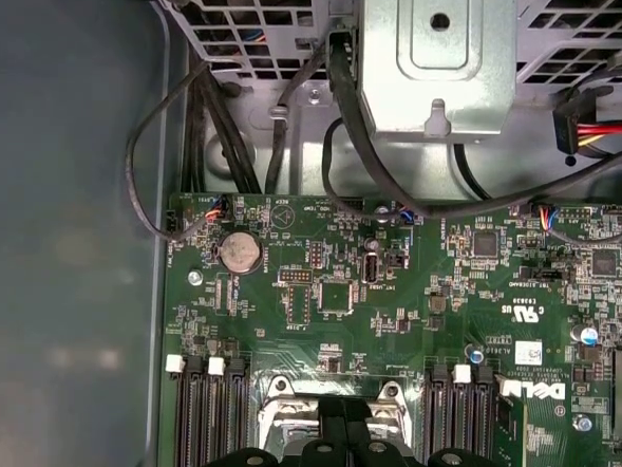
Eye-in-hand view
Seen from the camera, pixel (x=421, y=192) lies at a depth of 225 millimeters.
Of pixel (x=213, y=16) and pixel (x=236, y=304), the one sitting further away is pixel (x=236, y=304).
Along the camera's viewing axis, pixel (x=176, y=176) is 227 millimeters out.
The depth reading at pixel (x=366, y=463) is 96 millimeters.
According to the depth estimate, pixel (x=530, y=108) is 225 millimeters from the camera.
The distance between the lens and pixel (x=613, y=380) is 201 millimeters.
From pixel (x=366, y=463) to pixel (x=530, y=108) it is 206 millimeters.
